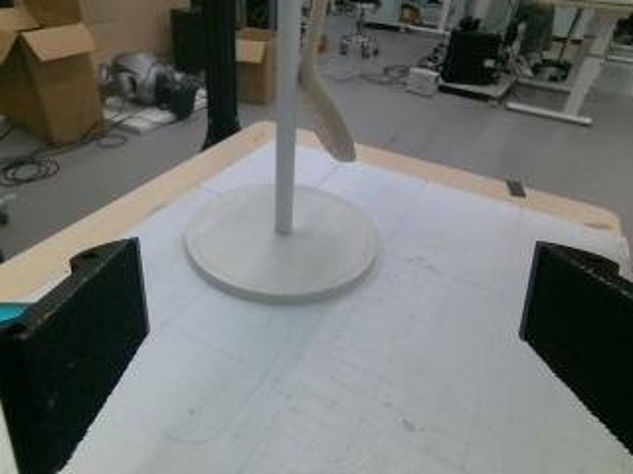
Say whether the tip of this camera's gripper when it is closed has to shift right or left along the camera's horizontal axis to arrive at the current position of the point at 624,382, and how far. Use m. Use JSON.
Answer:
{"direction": "right", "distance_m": 0.042}

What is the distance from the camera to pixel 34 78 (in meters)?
1.775

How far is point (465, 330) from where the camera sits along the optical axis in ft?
1.284

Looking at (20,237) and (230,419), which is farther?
(20,237)

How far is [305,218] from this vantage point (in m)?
0.497

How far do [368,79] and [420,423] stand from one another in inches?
126.93

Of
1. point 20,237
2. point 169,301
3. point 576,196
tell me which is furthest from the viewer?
point 576,196

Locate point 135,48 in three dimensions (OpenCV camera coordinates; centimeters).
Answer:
(-119.5, -124.7, 275.4)

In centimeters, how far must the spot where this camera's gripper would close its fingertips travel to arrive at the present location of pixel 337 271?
31.3

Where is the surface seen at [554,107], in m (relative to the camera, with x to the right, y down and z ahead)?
(1.612, -0.879, 2.993)

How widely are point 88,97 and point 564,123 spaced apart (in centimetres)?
279.2

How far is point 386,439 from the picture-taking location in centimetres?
30.0

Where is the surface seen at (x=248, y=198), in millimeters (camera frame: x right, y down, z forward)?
(-84, -47, 520)

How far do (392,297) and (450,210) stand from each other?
19.5 centimetres

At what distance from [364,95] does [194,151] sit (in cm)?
138.6

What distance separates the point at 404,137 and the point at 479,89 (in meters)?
1.008

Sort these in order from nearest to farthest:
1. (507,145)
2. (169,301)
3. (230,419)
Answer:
(230,419), (169,301), (507,145)

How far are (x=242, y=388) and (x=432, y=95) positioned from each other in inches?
119.85

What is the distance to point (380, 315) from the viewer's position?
0.398m

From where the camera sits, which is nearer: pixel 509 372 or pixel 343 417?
pixel 343 417

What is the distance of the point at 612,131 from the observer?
2750mm

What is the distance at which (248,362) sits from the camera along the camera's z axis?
34.2 cm

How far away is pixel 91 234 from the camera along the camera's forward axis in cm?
48.4

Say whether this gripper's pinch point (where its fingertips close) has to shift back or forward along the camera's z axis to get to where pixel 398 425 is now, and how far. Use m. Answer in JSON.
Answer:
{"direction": "forward", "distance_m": 0.197}

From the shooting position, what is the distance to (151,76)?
231.9cm

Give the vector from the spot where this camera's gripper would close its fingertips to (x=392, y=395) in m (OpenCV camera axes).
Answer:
(0.055, 0.113, 0.215)
